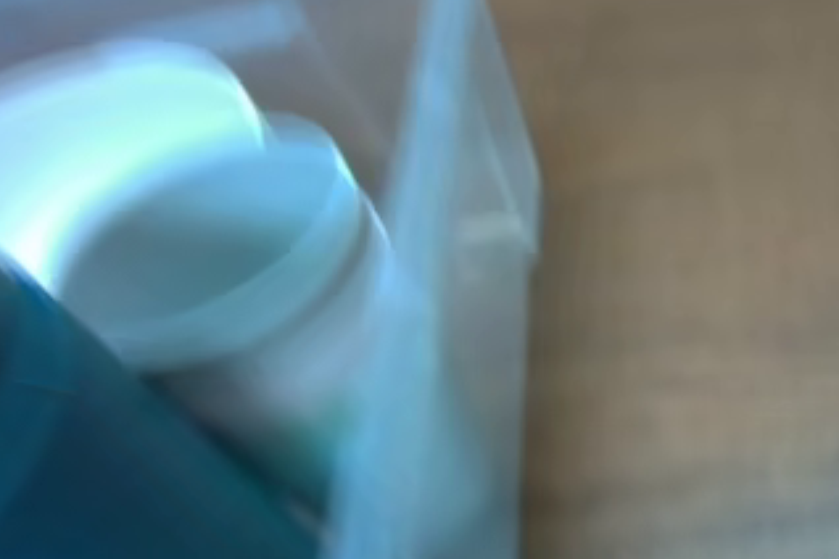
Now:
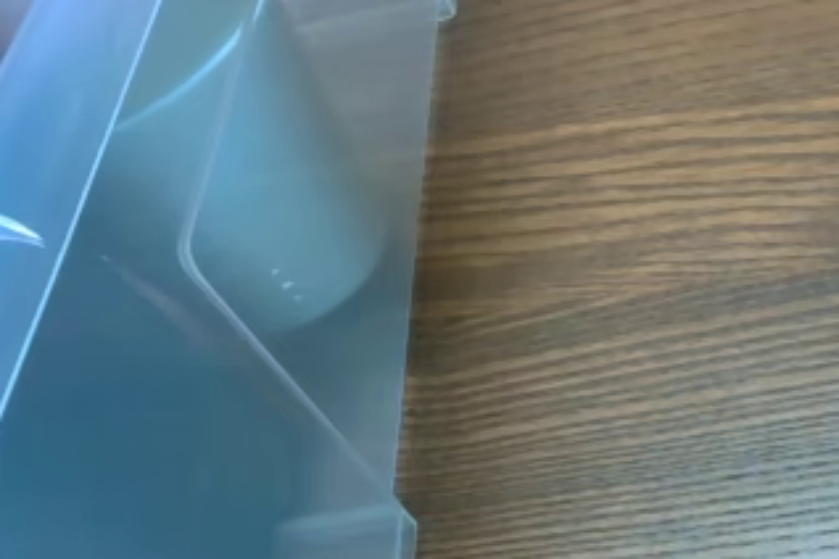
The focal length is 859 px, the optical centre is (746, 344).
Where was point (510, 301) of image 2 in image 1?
[595, 521]
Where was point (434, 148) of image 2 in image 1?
[528, 379]
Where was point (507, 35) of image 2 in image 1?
[582, 275]
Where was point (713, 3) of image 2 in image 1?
[751, 250]
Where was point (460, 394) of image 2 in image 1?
out of view
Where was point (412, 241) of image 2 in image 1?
[513, 465]
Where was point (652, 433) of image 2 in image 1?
out of view
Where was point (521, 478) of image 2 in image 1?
out of view
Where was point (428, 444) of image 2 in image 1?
out of view
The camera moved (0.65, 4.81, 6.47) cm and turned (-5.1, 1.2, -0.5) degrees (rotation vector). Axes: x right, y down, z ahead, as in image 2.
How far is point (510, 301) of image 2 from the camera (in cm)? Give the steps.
Match in image 1: (595, 521)
Lens distortion: small
Without the rotation = (595, 521) rotated by (5.1, -1.2, 0.5) degrees = (577, 442)
Shift in y = 442 - 301 = 141 px
Pixels from centre = 442 - 344 = 98 px
Depth = (focal length * move down - pixels from centre * move ahead) / shift = (859 * 4.81 - 98 * 6.47) / 141 = (4131.79 - 634.06) / 141 = 3497.73 / 141 = 24.8 cm
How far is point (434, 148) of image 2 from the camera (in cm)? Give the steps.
Match in image 1: (528, 379)
Lens distortion: small
Without the rotation = (528, 379) rotated by (5.1, -1.2, 0.5) degrees = (509, 300)
Shift in y = 300 - 148 = 152 px
Pixels from centre = 300 - 344 = -44 px
Depth = (focal length * move down - pixels from centre * move ahead) / shift = (859 * 4.81 - (-44) * 6.47) / 152 = (4131.79 - (-284.68)) / 152 = 4416.47 / 152 = 29.1 cm
